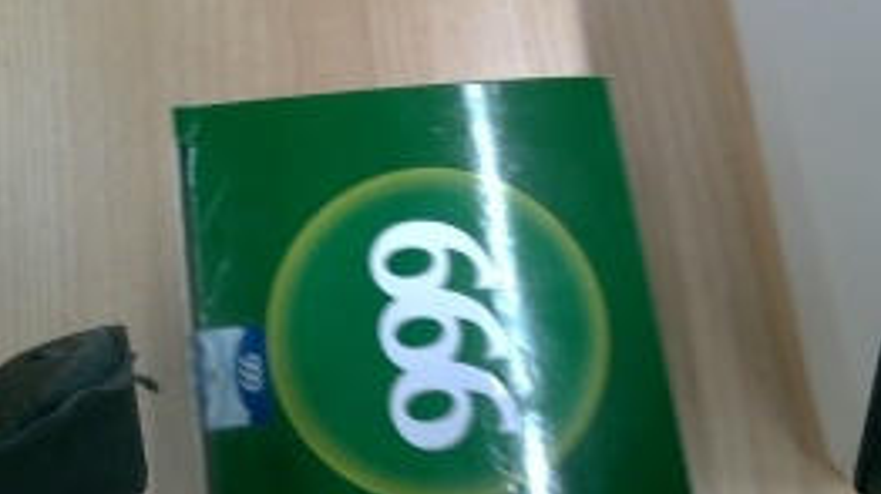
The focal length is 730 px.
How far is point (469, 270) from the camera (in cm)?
11.8
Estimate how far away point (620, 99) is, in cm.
21.3
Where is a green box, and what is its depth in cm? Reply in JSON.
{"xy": [448, 475], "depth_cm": 11.1}
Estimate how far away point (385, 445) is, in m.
0.111
